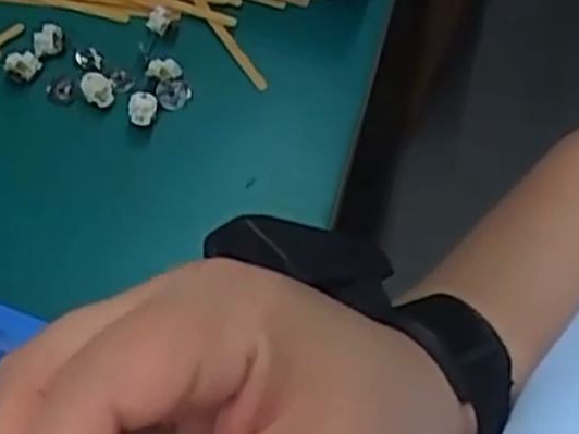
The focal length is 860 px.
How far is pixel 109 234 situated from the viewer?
15.64 inches

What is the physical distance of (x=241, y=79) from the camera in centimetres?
42.7

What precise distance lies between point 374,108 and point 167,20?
0.888 m

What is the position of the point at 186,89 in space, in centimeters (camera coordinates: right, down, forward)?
(-4.9, -6.1, 41.2)

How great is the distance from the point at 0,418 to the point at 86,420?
1.03 inches

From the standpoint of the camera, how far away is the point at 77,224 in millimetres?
397

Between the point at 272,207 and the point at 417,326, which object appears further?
the point at 272,207

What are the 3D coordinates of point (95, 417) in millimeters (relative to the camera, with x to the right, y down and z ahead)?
(-37, 38, 164)

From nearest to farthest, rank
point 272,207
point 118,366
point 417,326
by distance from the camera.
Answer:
point 118,366, point 417,326, point 272,207

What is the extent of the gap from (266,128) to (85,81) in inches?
3.45

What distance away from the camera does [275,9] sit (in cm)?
46.0

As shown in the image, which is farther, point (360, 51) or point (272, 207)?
point (360, 51)

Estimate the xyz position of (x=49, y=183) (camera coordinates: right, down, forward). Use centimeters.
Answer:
(-11.1, -1.6, 39.6)

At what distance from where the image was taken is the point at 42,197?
0.396 metres

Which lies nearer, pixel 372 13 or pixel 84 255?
pixel 84 255

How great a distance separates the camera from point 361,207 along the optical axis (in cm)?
138.8

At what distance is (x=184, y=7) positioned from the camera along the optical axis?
1.461 ft

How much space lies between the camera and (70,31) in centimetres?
42.4

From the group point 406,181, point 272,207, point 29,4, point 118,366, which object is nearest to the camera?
point 118,366

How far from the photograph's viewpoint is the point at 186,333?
0.175 m

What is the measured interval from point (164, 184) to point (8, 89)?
0.287 feet

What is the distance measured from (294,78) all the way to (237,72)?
29mm

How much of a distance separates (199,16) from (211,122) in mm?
69
